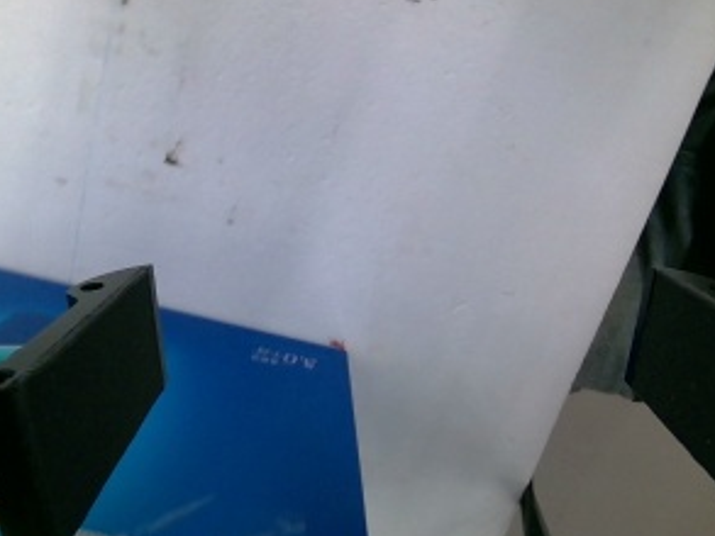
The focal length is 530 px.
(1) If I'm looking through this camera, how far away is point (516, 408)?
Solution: 0.327 meters.
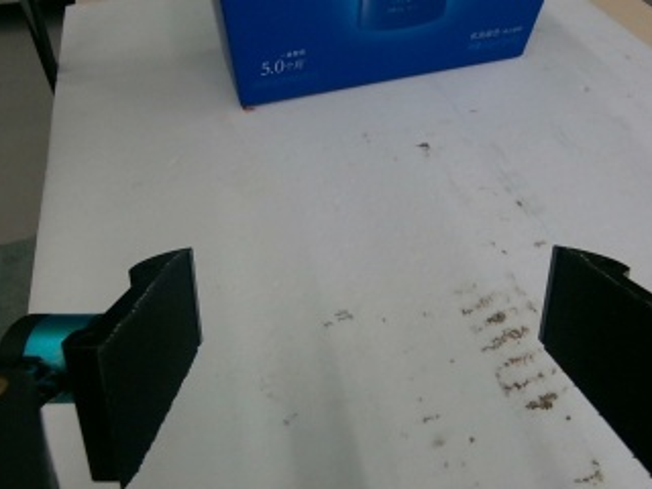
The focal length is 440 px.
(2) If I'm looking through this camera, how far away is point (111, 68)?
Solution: 0.377 meters.
